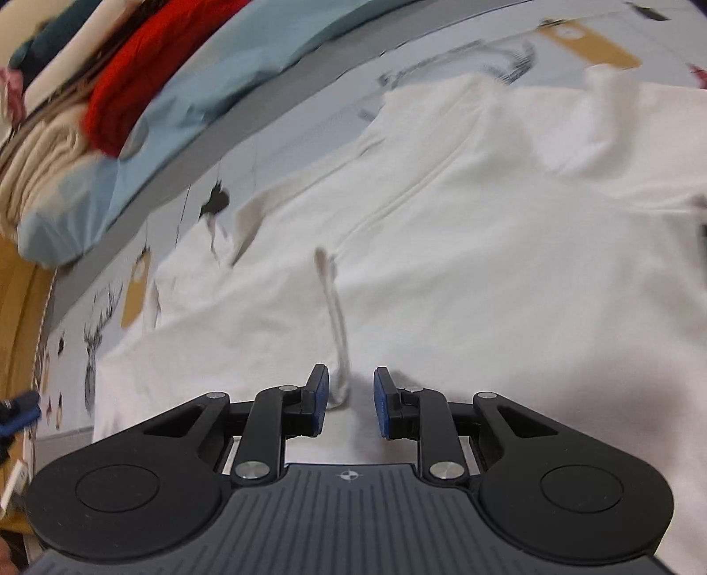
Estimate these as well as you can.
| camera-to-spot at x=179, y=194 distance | 44.1 centimetres |
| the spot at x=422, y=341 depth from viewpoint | 17.5 centimetres |
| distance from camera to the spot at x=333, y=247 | 23.3 centimetres |
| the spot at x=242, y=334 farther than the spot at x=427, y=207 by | 4.1 centimetres |
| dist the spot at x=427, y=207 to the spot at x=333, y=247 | 7.1 centimetres |
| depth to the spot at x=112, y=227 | 61.3 centimetres |
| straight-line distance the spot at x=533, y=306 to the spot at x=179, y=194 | 48.5 centimetres |
